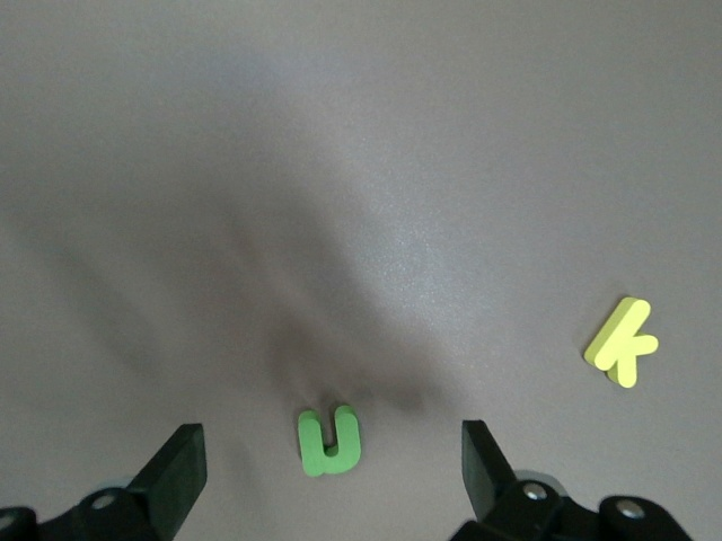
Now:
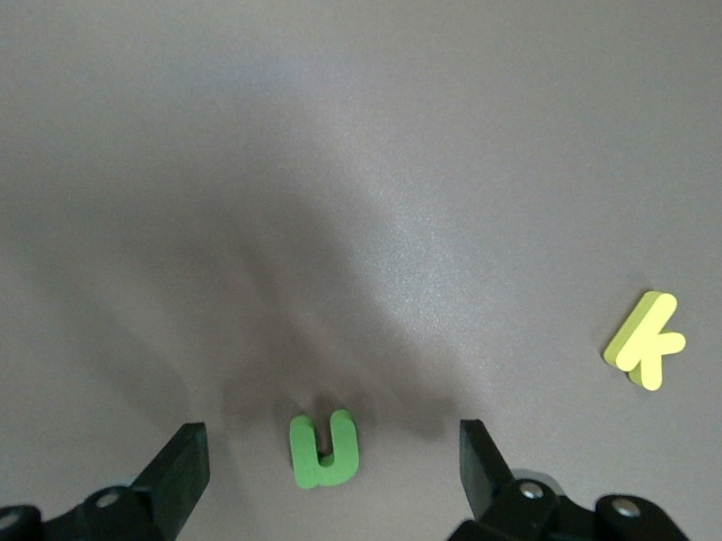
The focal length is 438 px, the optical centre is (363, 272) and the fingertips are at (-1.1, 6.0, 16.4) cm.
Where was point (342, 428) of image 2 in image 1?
[346, 423]
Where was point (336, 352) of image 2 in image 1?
[339, 351]
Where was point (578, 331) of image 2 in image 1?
[560, 334]
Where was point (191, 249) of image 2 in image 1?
[191, 242]
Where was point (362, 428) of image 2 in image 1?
[364, 422]
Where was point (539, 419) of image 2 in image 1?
[525, 414]
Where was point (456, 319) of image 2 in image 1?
[449, 323]
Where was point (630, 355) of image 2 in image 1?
[607, 356]
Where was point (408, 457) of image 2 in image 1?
[406, 448]
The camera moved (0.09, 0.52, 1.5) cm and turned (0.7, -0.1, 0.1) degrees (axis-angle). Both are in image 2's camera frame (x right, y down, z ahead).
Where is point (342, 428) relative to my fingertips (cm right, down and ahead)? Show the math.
Match in image 1: (346, 423)
Lens distortion: small
With the camera's turn undone = (346, 423) rotated by (-0.7, 0.1, -0.1) degrees = (347, 429)
Parallax in x = 347 - 342 = 5 px, too small to triangulate
Depth ≈ 15.1 cm
Right of the camera = (x - centre x) * depth / focal length = (342 - 363) * 15.1 / 438 = -0.7 cm
Down from the camera = (y - centre y) * depth / focal length = (428 - 272) * 15.1 / 438 = 5.4 cm
Offset = (right, down, depth) - fingertips = (-0.7, 5.4, 15.1) - (-1.1, 6.0, 16.4) = (0.4, -0.6, -1.3) cm
Between the fingers? yes
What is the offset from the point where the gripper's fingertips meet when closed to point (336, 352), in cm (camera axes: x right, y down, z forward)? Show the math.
Match in image 1: (339, 351)
Lens distortion: small
With the camera's turn undone = (339, 351) rotated by (-0.7, 0.1, -0.1) degrees = (340, 357)
Parallax in y = 357 - 352 = 5 px, too small to triangulate
Depth ≈ 15.5 cm
Right of the camera = (x - centre x) * depth / focal length = (336 - 363) * 15.5 / 438 = -1.0 cm
Down from the camera = (y - centre y) * depth / focal length = (352 - 272) * 15.5 / 438 = 2.8 cm
Offset = (right, down, depth) - fingertips = (-1.0, 2.8, 15.5) - (-1.1, 6.0, 16.4) = (0.1, -3.2, -0.9) cm
Between the fingers? no
